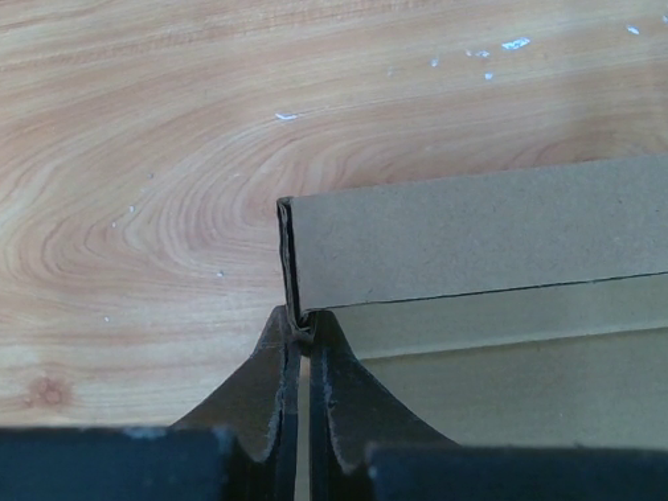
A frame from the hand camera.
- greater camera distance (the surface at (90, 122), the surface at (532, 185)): the surface at (90, 122)
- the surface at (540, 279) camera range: 0.10 m
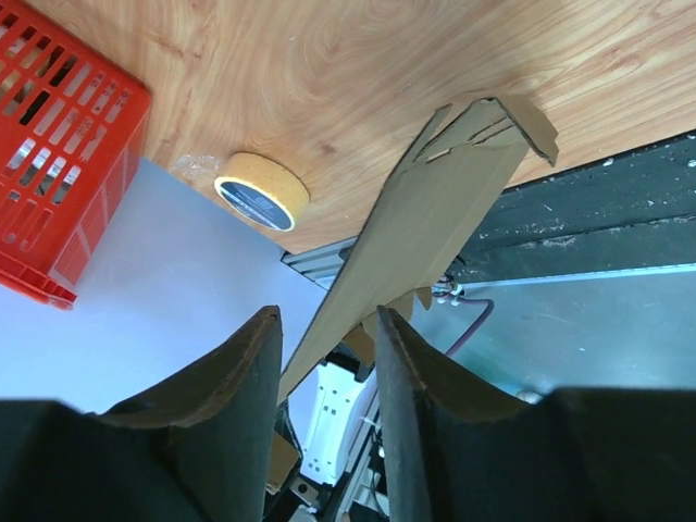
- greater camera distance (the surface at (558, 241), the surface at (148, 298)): the surface at (148, 298)
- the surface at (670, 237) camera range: 0.33 m
